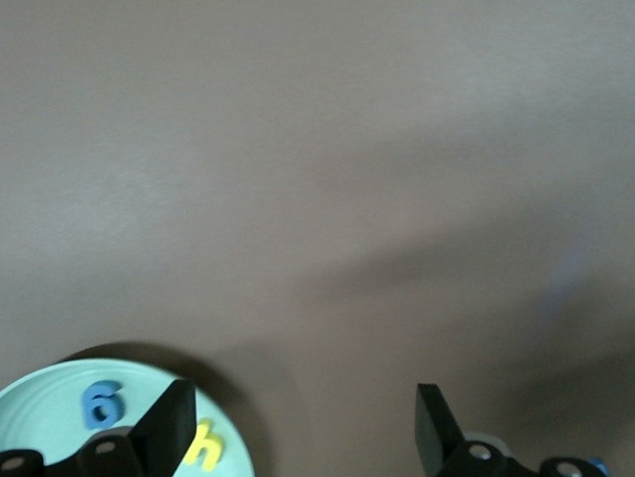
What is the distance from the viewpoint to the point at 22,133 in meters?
0.284

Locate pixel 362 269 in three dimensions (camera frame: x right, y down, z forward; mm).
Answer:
(32, 22, 301)

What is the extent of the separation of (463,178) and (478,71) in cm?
7.1

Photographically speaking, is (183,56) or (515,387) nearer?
(183,56)

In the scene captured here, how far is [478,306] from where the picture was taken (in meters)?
0.306

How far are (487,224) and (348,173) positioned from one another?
105 mm

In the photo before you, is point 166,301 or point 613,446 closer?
point 166,301

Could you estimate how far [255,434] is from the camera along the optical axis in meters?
0.317

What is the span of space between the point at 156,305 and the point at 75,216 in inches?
3.13

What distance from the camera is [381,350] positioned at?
0.310m

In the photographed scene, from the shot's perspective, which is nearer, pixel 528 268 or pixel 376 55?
pixel 376 55

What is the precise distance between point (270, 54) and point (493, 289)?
0.733 ft

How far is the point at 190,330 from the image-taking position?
0.305 metres

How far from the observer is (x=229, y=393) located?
312 mm

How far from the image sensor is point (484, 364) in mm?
313

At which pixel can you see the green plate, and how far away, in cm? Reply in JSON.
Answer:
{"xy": [42, 413], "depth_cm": 30.6}

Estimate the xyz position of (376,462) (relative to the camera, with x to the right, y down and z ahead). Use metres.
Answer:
(0.045, 0.172, 0.323)

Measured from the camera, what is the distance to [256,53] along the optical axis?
0.279 meters
